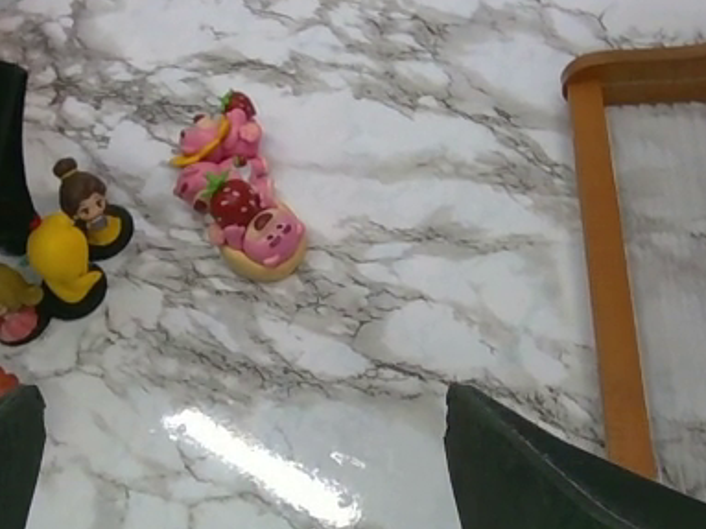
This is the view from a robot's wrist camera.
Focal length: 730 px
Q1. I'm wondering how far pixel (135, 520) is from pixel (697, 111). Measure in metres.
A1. 0.439 metres

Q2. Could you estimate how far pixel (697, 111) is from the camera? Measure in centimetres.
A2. 50.3 centimetres

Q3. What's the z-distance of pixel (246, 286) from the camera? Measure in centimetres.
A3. 46.7 centimetres

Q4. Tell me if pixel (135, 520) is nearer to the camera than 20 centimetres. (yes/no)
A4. no

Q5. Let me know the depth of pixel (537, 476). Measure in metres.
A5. 0.100 metres

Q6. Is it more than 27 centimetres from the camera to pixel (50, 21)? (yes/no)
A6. yes

